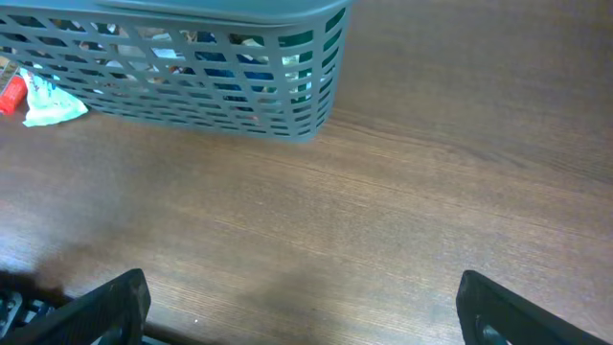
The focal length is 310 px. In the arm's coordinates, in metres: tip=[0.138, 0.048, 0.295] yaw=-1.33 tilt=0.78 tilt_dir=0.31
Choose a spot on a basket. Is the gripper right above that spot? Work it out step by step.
Basket: at (217, 68)
Spot straight below the gripper: (321, 284)
Gap right in the image ≈ -0.083 m
Gap up in the image ≈ 0.173 m
Image right, in the arm's axes = (cos(yaw), sin(yaw)) = (cos(-1.33), sin(-1.33)) = (0.238, -0.971)
Image up, in the arm's axes = (-sin(yaw), cos(yaw)) = (0.971, 0.238)
Move = gap right × image right + gap up × image up = -0.083 × (0.238, -0.971) + 0.173 × (0.971, 0.238) = (0.148, 0.122) m
Target = tip + move = (0.138, 0.048) + (0.148, 0.122) = (0.286, 0.170) m
Distance to move = √(0.148² + 0.122²) = 0.192 m
Lined up (within 0.02 m)? 0.192 ≥ 0.02, so no
